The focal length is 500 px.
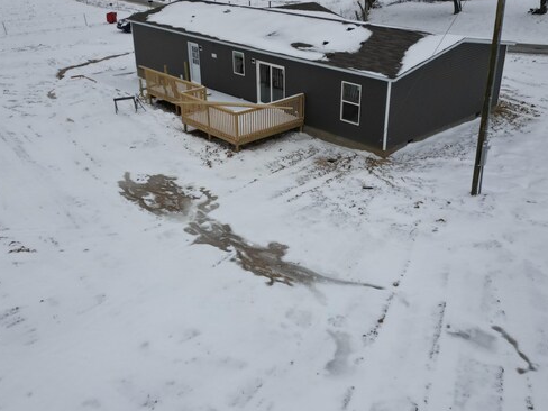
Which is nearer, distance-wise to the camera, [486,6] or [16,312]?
[16,312]

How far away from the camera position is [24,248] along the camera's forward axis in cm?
1070

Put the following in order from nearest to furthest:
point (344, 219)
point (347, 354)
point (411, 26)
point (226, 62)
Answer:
point (347, 354), point (344, 219), point (226, 62), point (411, 26)

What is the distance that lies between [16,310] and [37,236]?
2.63 meters

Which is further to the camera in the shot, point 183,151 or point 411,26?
point 411,26

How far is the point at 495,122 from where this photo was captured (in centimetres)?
1727

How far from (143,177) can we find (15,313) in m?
5.75

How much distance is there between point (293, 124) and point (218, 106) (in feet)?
8.44

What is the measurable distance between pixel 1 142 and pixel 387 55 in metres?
12.4

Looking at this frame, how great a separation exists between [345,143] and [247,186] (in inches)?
158

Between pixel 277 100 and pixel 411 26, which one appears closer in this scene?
pixel 277 100

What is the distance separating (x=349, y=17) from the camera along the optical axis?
40.9 meters

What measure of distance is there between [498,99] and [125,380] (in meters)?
17.0

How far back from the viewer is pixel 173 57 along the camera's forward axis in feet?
70.2

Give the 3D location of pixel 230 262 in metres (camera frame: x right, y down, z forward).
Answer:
(-0.89, 1.17, 10.29)

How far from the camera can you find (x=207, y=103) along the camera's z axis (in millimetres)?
15423

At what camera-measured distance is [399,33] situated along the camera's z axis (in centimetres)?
1663

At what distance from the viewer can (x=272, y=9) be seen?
812 inches

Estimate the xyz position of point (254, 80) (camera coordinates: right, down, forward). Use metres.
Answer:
(-0.71, -4.56, 17.87)

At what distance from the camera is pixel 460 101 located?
55.4ft

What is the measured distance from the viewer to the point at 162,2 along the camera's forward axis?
4548 cm

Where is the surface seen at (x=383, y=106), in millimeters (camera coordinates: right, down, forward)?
(3123, -2838, 14045)

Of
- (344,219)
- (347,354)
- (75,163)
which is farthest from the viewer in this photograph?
(75,163)
